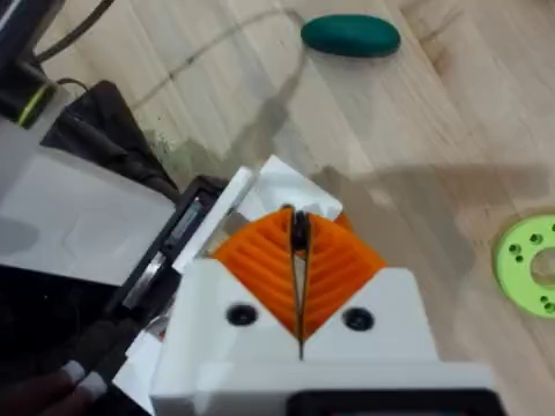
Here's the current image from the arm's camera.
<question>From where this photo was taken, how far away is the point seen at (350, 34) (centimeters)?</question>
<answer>Approx. 36.9 centimetres.</answer>
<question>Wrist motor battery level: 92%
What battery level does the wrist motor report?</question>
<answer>92%</answer>
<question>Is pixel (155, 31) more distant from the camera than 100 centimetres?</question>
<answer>No.</answer>
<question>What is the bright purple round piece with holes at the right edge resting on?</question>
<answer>The round piece with holes is lime green, not purple, and it rests on the light wooden surface.</answer>
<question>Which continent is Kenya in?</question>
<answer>Africa</answer>
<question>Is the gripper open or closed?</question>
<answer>Closed, or very nearly so</answer>
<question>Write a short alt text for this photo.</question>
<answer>A robot gripper with ridged fingertips is seen over a light wooden surface with a few colorful objects and some equipment nearby.</answer>
